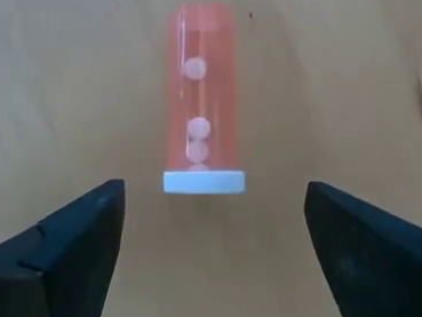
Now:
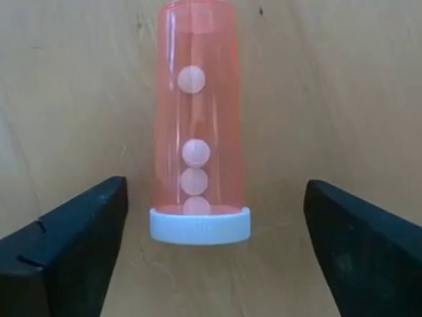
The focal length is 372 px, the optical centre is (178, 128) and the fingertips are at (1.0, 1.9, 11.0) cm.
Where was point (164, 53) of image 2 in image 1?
[175, 47]
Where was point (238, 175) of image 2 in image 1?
[233, 148]
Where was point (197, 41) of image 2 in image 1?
[201, 38]
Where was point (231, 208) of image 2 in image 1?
[228, 170]
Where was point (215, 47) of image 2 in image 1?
[216, 43]
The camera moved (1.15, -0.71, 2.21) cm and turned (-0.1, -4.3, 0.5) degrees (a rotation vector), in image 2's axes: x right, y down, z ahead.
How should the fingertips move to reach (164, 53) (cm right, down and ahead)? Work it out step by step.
Match in image 1: (175, 47)
Lens distortion: small
Corrected for the turn = (175, 47) rotated by (0.1, 4.3, -0.5) degrees = (202, 46)
Shift in x = 202 - 164 = 38 px
Pixels from centre = 202 - 178 = 24 px
Depth = (focal length * move right - pixels from centre * move ahead) / shift = (372 * 1.15 - 24 * 2.21) / 38 = (427.8 - 53.04) / 38 = 374.76 / 38 = 9.9 cm
Right of the camera = (x - centre x) * depth / focal length = (164 - 178) * 9.9 / 372 = -0.4 cm
Down from the camera = (y - centre y) * depth / focal length = (53 - 128) * 9.9 / 372 = -2.0 cm
From the fingertips = (right, down, depth) - fingertips = (-0.4, -2.0, 9.9) - (1.0, 1.9, 11.0) = (-1.4, -3.9, -1.1) cm
Between the fingers? no
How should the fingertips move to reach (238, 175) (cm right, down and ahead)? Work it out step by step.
Match in image 1: (233, 148)
Lens distortion: small
Corrected for the turn = (233, 148) rotated by (0.1, 4.3, -0.5) degrees = (262, 147)
Shift in y = 147 - 175 = -28 px
Pixels from centre = 147 - 128 = 19 px
Depth = (focal length * move down - pixels from centre * move ahead) / shift = (372 * (-0.71) - 19 * 2.21) / (-28) = (-264.12 - 41.99) / (-28) = -306.11 / (-28) = 10.9 cm
Right of the camera = (x - centre x) * depth / focal length = (238 - 178) * 10.9 / 372 = 1.8 cm
Down from the camera = (y - centre y) * depth / focal length = (175 - 128) * 10.9 / 372 = 1.4 cm
From the fingertips = (right, down, depth) - fingertips = (1.8, 1.4, 10.9) - (1.0, 1.9, 11.0) = (0.8, -0.5, -0.1) cm
Between the fingers? yes
